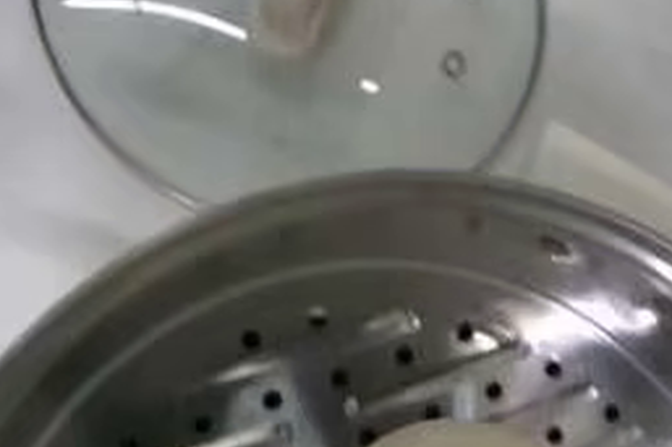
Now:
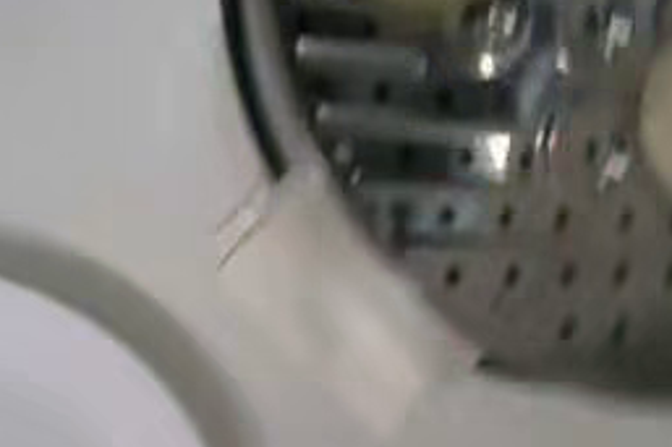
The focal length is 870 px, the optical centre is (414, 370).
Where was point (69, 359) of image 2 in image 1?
out of view
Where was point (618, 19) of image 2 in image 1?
out of view
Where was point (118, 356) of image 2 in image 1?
out of view
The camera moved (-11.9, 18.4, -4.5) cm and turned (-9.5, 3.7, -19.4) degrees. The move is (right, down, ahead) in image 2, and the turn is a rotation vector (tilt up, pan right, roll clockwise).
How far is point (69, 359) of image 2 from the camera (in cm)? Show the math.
Same point in image 1: out of view, so can't triangulate
Depth by eye ≈ 41.9 cm
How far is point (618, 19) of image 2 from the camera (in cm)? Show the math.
Same point in image 1: out of view, so can't triangulate
Depth by eye ≈ 35.0 cm
